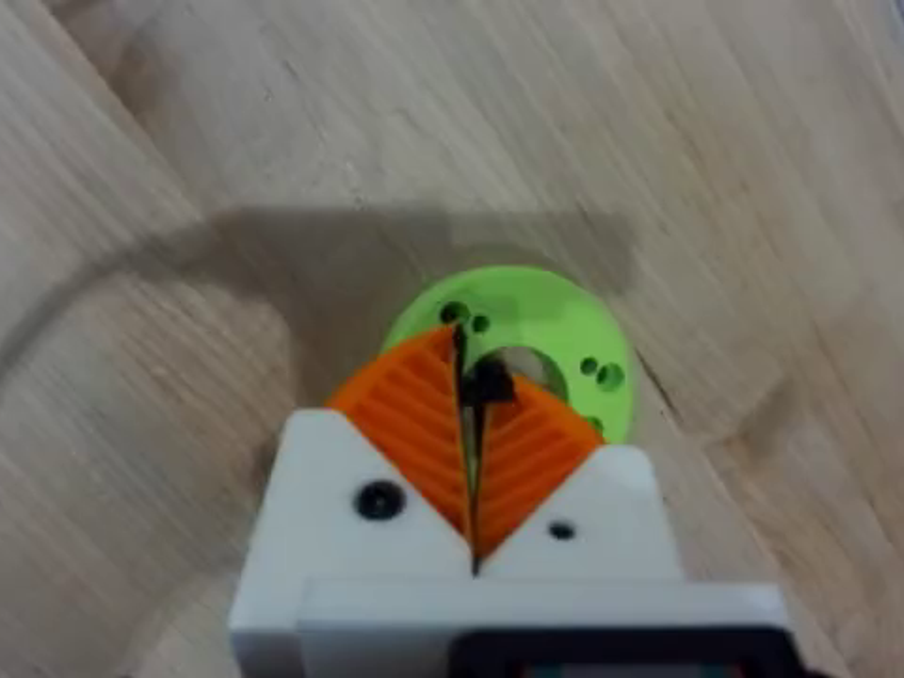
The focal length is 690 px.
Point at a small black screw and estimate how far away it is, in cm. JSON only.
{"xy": [490, 385], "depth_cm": 18.0}
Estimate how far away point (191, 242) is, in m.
0.21
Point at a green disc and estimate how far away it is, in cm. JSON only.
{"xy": [575, 330], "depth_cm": 22.4}
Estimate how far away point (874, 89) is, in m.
0.26
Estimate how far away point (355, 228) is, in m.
0.23
